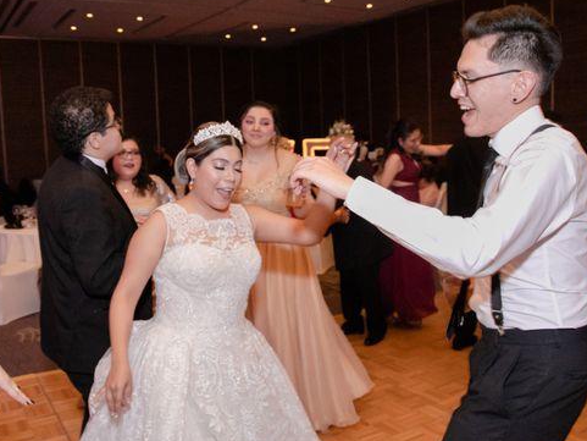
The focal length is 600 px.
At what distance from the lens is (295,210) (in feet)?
11.2

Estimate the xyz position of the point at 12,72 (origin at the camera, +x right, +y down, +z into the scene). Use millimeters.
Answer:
(-5514, -2902, 11594)

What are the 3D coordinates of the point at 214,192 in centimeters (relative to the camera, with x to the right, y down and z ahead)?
(-30, -10, 224)

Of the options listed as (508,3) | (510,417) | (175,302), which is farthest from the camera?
(508,3)

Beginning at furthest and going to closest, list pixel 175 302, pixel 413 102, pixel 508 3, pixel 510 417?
pixel 413 102 > pixel 508 3 > pixel 175 302 > pixel 510 417

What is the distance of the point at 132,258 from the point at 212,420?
2.02 feet

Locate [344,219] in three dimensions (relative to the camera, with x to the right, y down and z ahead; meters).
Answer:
(0.25, -0.01, 2.91)

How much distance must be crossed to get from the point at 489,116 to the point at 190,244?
1125 mm

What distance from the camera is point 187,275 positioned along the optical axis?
2.14m

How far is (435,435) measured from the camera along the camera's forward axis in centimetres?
333

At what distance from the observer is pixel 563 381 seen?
4.85 feet

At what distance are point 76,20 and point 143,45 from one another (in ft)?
8.75

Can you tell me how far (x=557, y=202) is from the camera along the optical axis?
1359 millimetres

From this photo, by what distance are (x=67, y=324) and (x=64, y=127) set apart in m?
0.76

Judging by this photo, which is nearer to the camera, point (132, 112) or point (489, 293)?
point (489, 293)

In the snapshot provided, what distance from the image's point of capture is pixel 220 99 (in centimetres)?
1376

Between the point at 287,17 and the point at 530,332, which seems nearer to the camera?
the point at 530,332

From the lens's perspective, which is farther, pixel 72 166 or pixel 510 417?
pixel 72 166

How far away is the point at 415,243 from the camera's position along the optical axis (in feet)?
4.15

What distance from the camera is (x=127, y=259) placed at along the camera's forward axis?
6.84 feet

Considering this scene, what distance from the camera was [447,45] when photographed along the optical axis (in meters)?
10.3

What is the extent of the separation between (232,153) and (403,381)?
2477 millimetres

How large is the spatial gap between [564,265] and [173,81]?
1248cm
